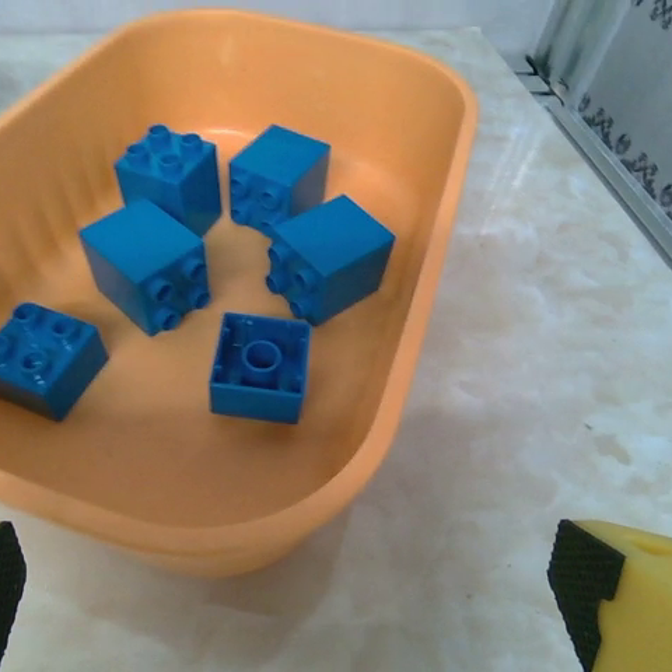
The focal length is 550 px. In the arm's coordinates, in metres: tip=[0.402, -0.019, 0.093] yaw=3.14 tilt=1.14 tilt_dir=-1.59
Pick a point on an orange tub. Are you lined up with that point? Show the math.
Orange tub: at (454, 184)
Going straight down, the gripper lands at: (278, 649)
Offset right in the image ≈ 0.059 m
Offset up in the image ≈ 0.130 m
Image right, in the arm's axes = (cos(yaw), sin(yaw)) = (cos(3.14), sin(3.14)) = (-1.000, 0.002)
Image up, in the arm's axes = (-sin(yaw), cos(yaw)) = (-0.002, -1.000)
Move = offset right × image right + offset up × image up = 0.059 × (-1.000, 0.002) + 0.130 × (-0.002, -1.000) = (-0.059, -0.130) m
Target = tip + move = (0.402, -0.019) + (-0.059, -0.130) = (0.343, -0.149) m
Distance to move = √((-0.059)² + (-0.130)²) = 0.143 m
Lined up (within 0.02 m)? 0.143 ≥ 0.02, so no
